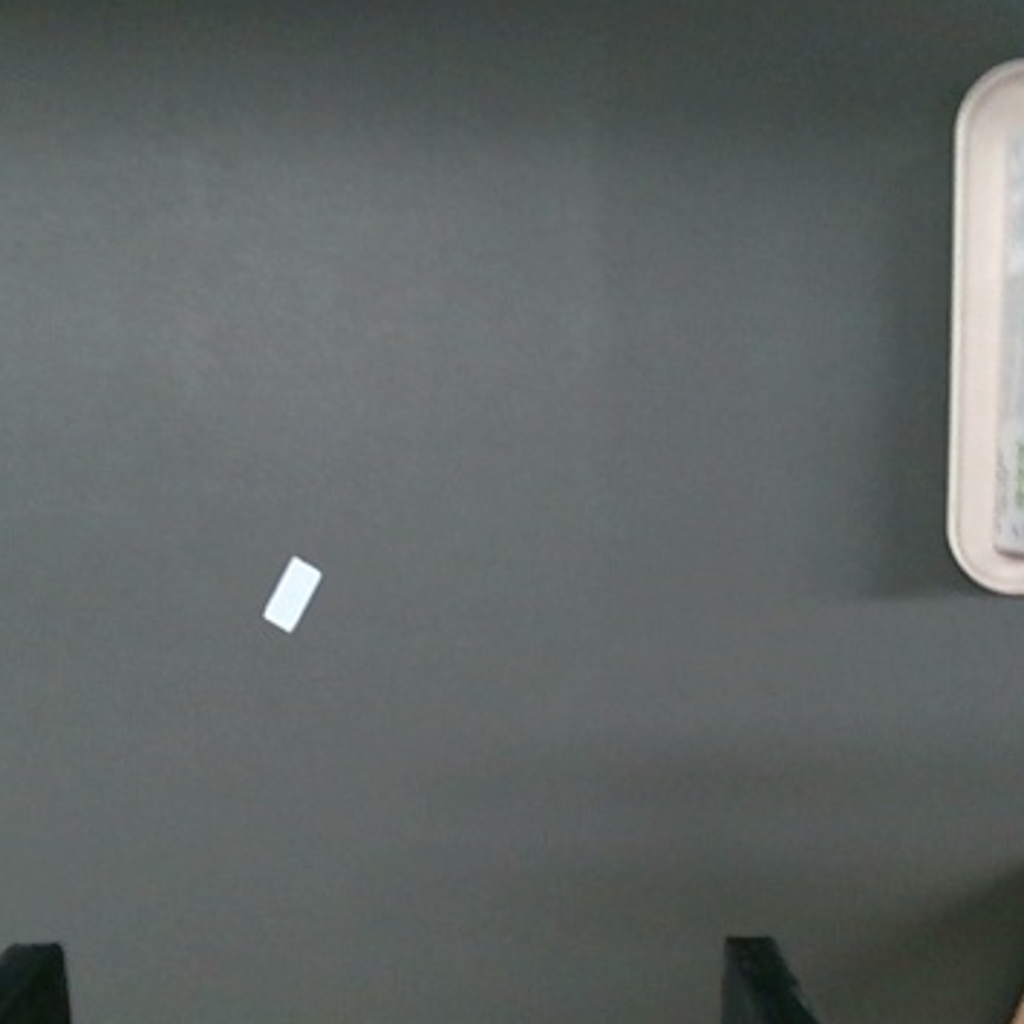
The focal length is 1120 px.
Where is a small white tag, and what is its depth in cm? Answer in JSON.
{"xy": [292, 598], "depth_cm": 60.0}
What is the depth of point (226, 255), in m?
0.583
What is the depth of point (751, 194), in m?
0.574
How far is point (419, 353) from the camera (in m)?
0.585
